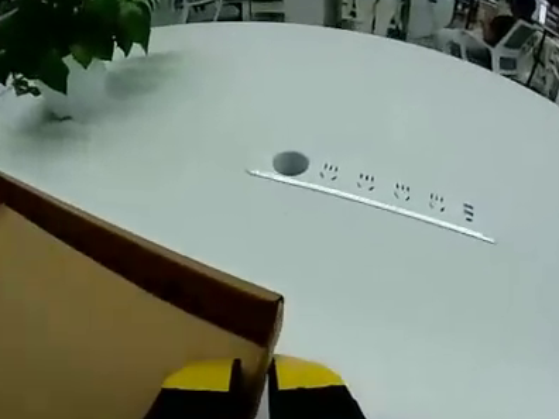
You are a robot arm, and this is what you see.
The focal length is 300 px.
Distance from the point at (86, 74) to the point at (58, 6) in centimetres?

About 15.7 centimeters

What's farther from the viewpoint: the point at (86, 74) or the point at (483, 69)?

The point at (483, 69)

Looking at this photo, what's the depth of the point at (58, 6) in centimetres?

About 27.6 centimeters

